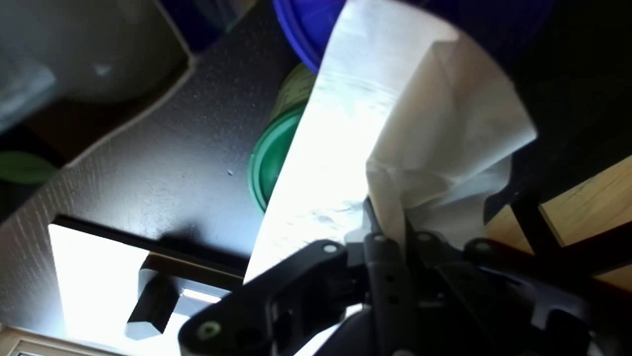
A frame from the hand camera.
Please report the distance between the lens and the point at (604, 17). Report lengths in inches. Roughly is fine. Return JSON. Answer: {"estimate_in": 7}
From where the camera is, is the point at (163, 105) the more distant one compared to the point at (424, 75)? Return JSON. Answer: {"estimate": true}
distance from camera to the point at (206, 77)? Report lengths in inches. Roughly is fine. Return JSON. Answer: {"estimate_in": 8}
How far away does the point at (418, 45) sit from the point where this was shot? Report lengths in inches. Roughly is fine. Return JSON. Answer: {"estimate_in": 6}
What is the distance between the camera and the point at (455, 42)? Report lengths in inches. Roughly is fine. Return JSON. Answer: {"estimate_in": 6}
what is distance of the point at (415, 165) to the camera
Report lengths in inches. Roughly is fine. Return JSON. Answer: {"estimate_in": 6}
